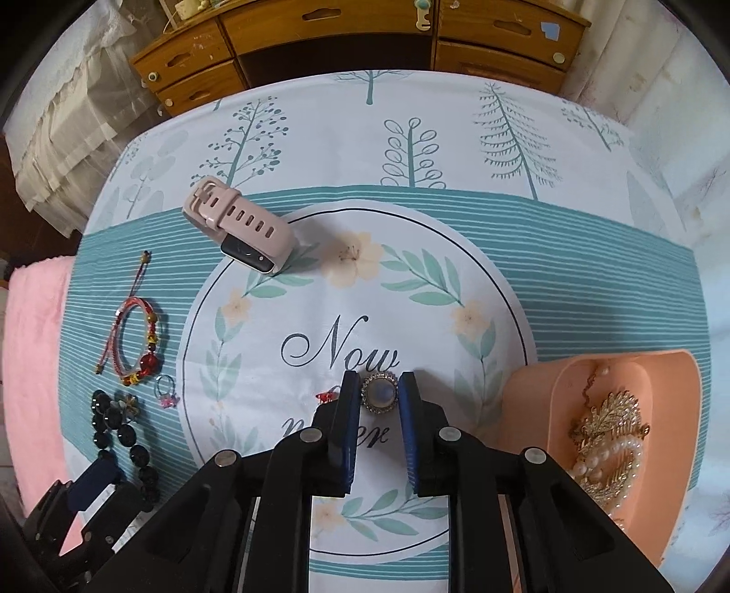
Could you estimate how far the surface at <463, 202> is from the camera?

~15 cm

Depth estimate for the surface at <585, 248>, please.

~14 cm

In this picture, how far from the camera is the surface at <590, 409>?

~11 cm

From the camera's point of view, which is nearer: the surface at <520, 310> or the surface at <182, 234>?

the surface at <520, 310>

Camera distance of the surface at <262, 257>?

~14 cm

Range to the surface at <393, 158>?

~16 cm

